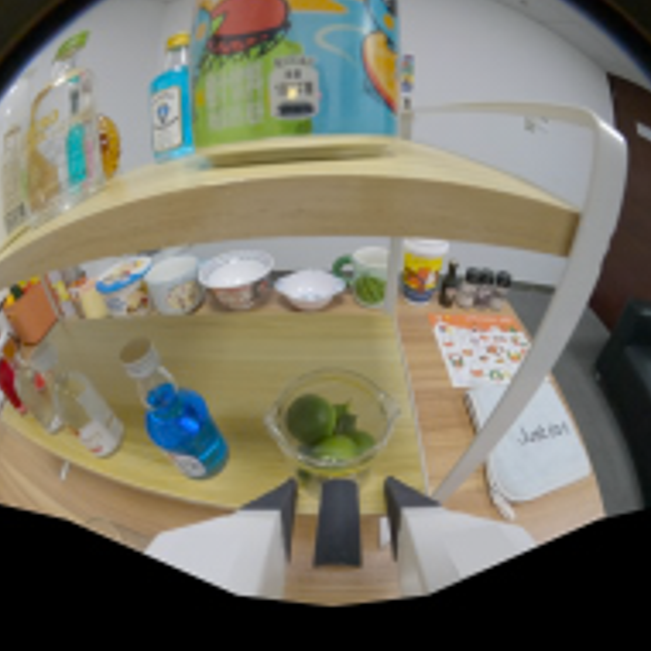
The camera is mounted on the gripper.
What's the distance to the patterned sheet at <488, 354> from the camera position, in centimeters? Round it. 47 cm
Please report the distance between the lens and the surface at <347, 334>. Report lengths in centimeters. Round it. 28 cm
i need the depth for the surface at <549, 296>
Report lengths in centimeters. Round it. 202 cm
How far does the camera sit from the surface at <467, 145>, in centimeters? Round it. 148 cm
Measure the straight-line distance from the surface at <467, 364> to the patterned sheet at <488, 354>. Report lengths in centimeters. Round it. 5 cm
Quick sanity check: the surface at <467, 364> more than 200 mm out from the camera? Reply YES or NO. YES
